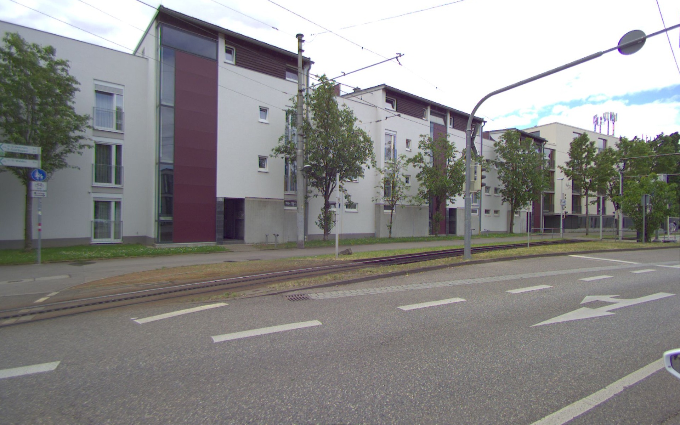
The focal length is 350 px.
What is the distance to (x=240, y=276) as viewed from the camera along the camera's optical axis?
866 centimetres

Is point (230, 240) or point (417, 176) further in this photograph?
point (417, 176)

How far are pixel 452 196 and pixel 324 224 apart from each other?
10.8 meters

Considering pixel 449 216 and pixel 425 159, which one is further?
pixel 449 216

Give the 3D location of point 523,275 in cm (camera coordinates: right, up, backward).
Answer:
(476, -152, -919)

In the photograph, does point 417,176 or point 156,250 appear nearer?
point 156,250

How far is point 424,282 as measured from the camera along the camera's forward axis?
8175 mm

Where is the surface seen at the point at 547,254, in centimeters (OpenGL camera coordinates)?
(819, -149, -1396)

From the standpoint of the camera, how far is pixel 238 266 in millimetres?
10478

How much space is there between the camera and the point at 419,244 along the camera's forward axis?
20027 mm

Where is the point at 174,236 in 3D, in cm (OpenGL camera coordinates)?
(-830, -100, -1722)

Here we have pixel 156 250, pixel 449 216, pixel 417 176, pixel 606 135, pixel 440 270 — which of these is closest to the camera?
pixel 440 270

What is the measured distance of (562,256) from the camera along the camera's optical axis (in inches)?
524

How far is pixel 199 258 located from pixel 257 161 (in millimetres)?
8434

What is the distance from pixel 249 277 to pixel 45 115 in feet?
38.0

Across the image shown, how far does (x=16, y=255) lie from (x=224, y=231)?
1023 cm

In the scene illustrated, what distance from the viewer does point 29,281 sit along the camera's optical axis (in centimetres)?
844

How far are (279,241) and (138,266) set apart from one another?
9029 mm

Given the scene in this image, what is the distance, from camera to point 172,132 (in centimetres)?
1711

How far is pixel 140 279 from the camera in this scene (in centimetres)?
831

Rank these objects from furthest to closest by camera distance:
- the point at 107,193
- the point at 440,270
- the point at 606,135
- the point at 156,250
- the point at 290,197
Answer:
the point at 606,135, the point at 290,197, the point at 107,193, the point at 156,250, the point at 440,270

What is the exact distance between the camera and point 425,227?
2942cm

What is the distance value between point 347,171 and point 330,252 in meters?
7.35
